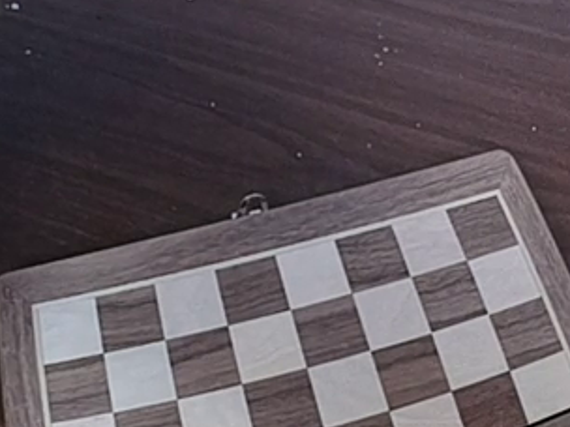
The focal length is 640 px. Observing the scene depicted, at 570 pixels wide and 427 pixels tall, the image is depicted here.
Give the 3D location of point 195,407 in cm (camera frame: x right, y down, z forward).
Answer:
(-3.9, 8.9, 27.9)

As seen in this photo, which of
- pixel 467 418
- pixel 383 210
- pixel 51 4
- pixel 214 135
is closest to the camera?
pixel 467 418

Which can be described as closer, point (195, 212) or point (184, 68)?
point (195, 212)

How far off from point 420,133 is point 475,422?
17.6cm

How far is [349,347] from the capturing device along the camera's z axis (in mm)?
292

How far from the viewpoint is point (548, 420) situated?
273 millimetres

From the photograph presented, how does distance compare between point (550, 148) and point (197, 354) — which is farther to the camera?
point (550, 148)

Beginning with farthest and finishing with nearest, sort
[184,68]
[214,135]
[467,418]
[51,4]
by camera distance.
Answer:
[51,4] > [184,68] > [214,135] > [467,418]

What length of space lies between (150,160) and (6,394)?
0.526 ft

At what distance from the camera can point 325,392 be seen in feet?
0.93

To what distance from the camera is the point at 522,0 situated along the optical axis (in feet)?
1.41

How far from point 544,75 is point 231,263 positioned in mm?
247

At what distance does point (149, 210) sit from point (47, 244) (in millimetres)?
62

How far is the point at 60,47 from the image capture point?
0.41 metres

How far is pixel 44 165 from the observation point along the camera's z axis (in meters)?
0.37

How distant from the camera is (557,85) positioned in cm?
39.4

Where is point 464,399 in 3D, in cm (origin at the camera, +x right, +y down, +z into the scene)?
(8.4, 8.6, 27.9)

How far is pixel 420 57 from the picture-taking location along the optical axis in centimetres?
40.6

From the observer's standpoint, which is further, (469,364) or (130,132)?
(130,132)

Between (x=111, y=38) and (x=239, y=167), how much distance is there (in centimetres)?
14.2

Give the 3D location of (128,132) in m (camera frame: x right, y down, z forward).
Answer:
(-0.096, -0.050, 0.381)

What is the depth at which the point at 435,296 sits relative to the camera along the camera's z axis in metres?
0.30

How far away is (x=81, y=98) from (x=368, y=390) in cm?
25.6
